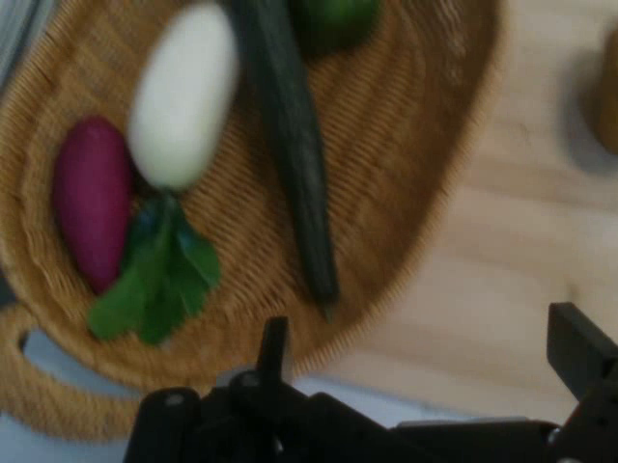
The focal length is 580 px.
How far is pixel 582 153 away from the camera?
401 millimetres

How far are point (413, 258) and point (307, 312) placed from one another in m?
0.081

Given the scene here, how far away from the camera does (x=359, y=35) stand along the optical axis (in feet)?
1.325

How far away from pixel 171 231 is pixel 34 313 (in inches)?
3.55

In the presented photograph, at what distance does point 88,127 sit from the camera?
1.218 feet

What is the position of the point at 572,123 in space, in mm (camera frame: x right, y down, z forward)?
(181, -74, 406)

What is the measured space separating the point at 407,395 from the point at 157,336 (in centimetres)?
16.3

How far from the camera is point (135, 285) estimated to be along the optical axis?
356 millimetres

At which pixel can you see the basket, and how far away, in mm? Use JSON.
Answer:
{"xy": [386, 202], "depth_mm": 386}

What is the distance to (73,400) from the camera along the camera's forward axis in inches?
13.32

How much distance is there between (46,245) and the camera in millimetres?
370

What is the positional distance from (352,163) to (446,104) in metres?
0.072

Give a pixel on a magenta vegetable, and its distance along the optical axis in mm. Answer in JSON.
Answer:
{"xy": [93, 207], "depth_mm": 358}

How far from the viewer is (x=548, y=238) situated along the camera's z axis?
390 millimetres

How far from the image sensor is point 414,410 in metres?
0.372

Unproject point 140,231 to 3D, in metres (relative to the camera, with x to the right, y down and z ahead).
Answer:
(-0.108, 0.001, 0.373)

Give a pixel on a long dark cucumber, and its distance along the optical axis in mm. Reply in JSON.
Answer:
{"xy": [290, 145], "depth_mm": 361}
